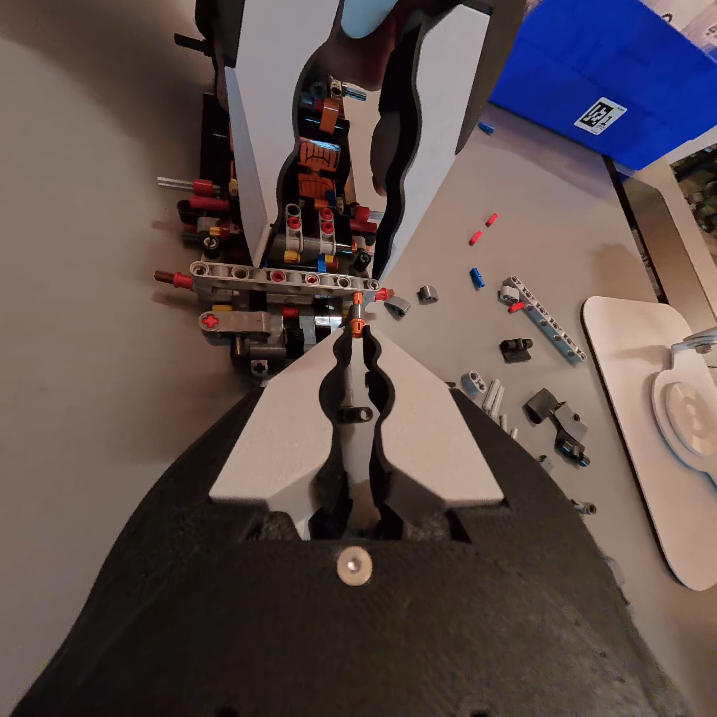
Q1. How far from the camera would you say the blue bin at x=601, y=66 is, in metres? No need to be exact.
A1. approximately 0.28 m

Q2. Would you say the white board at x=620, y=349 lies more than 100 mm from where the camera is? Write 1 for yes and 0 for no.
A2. 1

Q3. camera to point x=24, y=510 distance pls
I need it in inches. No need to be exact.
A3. approximately 4 in

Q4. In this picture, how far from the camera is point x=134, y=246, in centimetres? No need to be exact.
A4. approximately 15 cm

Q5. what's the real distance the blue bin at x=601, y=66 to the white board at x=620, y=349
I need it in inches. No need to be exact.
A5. approximately 10 in

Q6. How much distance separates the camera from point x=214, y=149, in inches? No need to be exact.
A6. approximately 6 in

